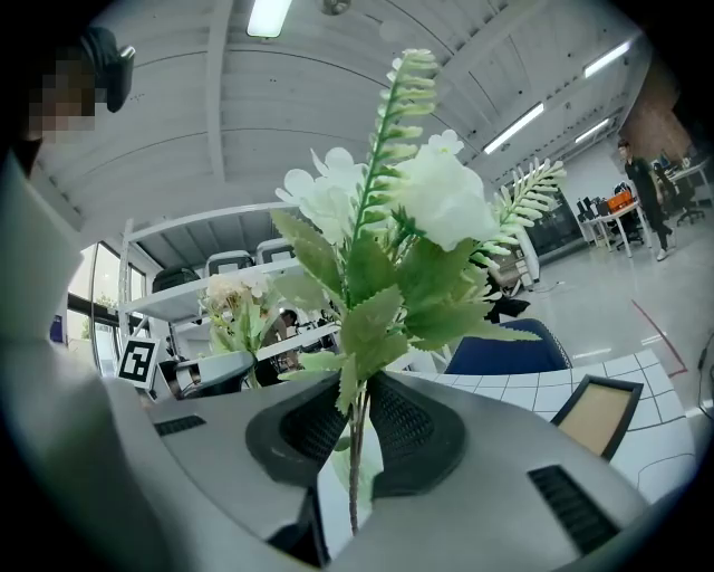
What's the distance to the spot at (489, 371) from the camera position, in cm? 38.8
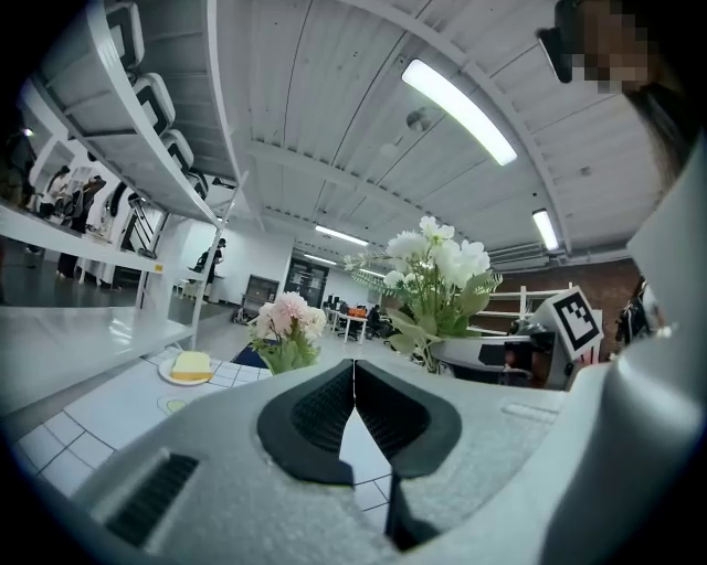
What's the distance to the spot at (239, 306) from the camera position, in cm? 420.1
